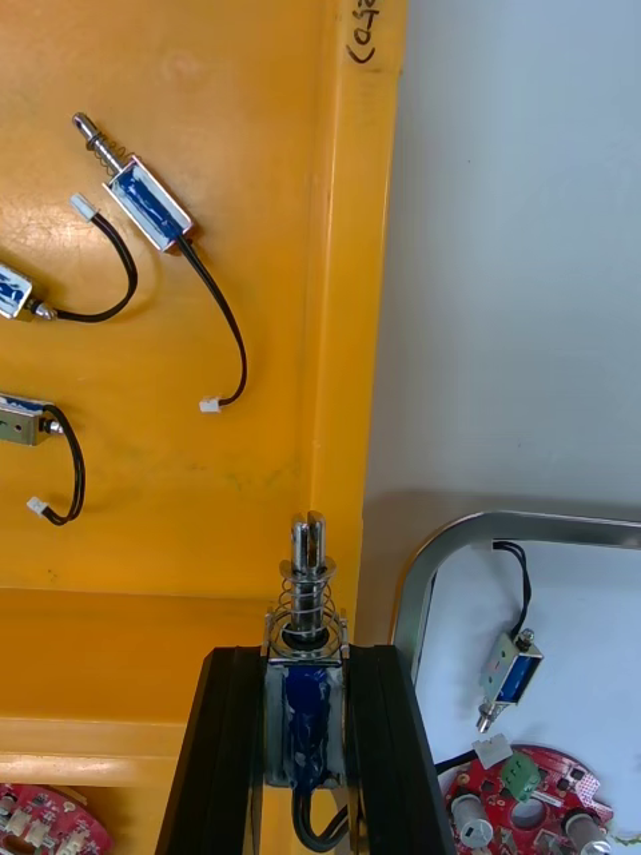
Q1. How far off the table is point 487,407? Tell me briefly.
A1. Its height is 0.0 cm.

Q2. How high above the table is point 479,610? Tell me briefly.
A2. Its height is 0.0 cm.

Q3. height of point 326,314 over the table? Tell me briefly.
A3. Its height is 6.7 cm.

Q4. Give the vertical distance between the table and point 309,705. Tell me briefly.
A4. Its height is 13.3 cm.

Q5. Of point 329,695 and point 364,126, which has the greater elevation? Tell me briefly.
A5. It's point 329,695.

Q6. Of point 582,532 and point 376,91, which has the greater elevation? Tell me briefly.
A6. It's point 376,91.

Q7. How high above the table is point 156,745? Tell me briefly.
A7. Its height is 6.5 cm.

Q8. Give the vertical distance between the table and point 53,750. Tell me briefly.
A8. It's 6.6 cm up.

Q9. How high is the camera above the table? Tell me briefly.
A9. The camera is at 21.1 cm.

